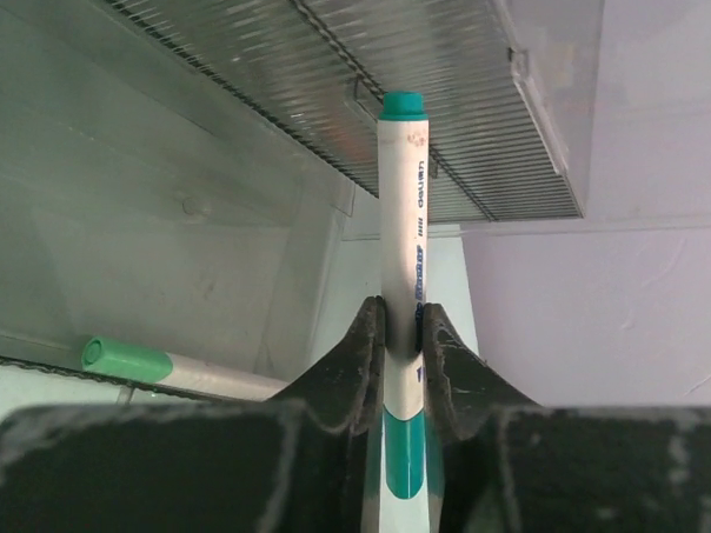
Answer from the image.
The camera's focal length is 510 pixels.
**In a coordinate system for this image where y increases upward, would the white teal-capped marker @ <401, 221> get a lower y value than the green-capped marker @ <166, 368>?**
no

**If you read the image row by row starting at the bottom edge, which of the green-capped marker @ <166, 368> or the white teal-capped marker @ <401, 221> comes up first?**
the green-capped marker

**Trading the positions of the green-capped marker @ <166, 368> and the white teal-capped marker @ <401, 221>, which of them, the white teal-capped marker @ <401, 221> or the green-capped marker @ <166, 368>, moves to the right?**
the green-capped marker

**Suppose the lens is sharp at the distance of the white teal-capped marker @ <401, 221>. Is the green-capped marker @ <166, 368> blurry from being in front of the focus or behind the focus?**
behind the focus

